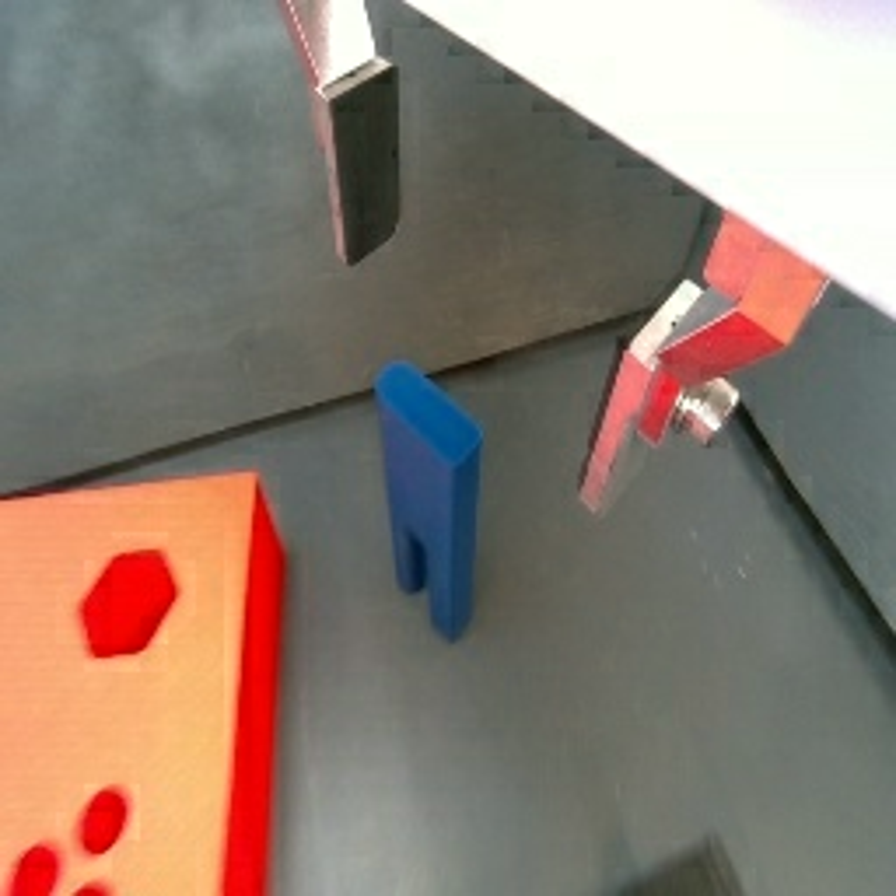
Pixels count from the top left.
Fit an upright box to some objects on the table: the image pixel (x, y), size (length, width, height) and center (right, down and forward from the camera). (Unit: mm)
1. blue plastic block: [432, 449], [39, 17, 100], [-7, 24, 214] mm

